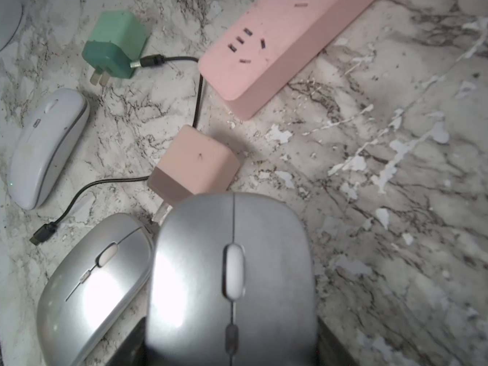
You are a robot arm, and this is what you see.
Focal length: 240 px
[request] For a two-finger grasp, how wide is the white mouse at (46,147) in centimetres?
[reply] 4.7
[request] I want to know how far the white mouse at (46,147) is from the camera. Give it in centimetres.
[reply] 20.7
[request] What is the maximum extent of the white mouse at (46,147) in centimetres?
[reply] 10.9
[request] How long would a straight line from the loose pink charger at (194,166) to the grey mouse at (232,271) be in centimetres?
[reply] 8.0
